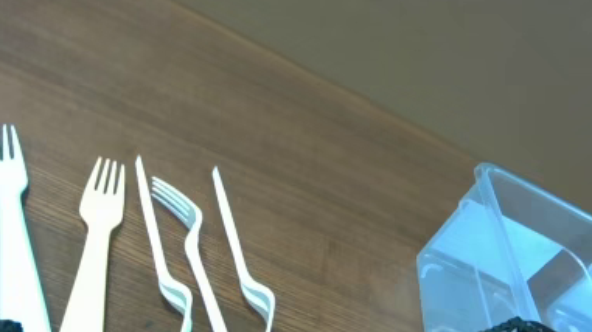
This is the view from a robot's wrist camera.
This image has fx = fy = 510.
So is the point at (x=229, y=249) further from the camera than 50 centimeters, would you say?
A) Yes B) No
B

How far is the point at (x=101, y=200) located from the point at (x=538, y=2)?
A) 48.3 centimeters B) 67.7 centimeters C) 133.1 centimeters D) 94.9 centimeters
A

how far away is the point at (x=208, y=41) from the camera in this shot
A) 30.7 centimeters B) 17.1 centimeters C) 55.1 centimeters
C

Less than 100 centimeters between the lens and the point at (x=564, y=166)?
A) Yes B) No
A

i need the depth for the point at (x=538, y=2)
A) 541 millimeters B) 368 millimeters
A

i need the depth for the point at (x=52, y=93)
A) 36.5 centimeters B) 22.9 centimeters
A

